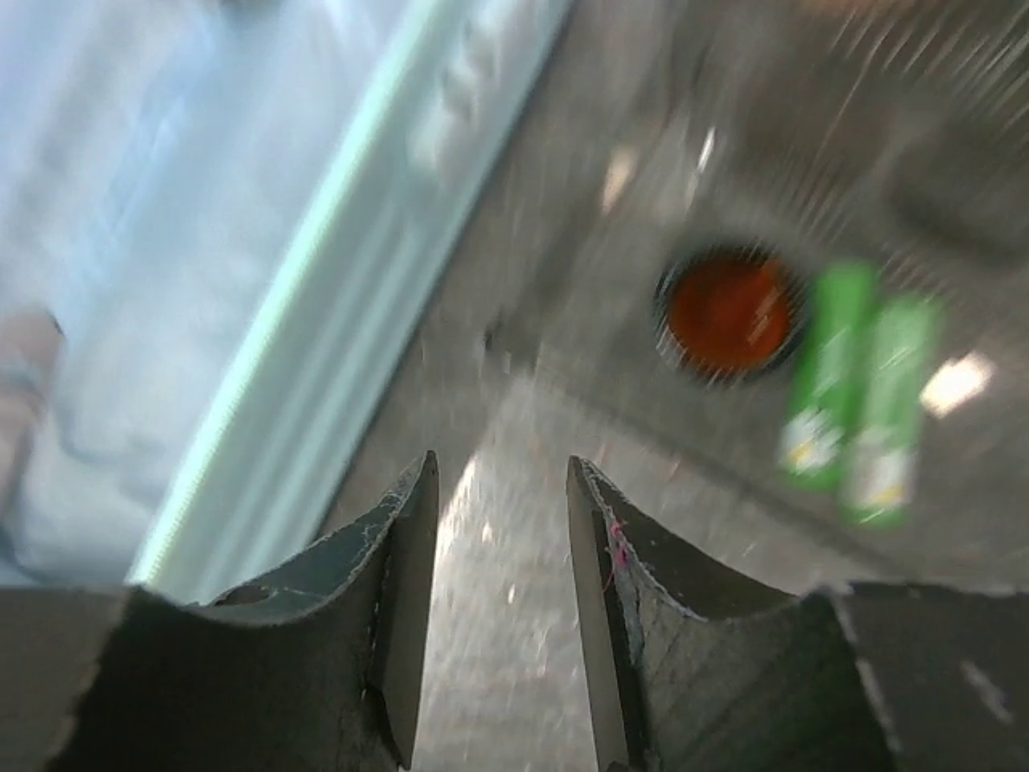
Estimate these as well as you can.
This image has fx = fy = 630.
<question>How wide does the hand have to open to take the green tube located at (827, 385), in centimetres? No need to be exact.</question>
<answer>2 centimetres</answer>
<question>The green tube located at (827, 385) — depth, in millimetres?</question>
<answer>192 millimetres</answer>
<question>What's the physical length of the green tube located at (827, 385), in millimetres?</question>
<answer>70 millimetres</answer>
